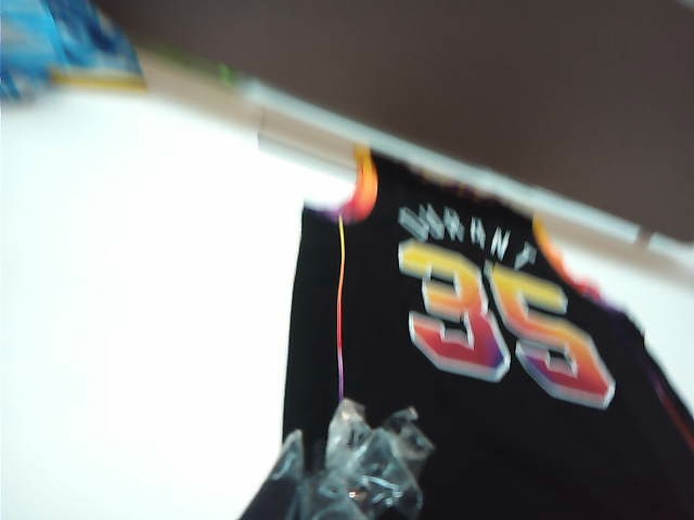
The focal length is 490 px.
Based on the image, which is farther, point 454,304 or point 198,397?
point 454,304

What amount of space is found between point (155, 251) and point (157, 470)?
176mm

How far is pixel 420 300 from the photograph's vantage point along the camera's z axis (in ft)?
1.536

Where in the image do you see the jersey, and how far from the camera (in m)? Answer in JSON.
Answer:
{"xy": [488, 380], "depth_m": 0.419}

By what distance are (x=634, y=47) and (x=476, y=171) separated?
259mm

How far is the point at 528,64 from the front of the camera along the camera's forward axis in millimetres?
657

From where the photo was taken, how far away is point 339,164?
632 mm

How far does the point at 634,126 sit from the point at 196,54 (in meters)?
0.620

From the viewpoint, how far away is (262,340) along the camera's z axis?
359 millimetres

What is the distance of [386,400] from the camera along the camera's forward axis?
0.358 m

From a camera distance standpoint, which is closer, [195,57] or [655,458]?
[655,458]

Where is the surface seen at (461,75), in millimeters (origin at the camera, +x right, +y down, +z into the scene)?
(142, -251, 665)

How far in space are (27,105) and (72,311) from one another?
26.0cm

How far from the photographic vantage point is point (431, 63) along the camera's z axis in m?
0.654

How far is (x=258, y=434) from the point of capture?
301mm

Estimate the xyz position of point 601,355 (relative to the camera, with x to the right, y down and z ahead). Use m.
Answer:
(0.261, 0.101, 0.526)

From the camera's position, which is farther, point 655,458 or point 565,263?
point 565,263

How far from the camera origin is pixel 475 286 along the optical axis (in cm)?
53.5
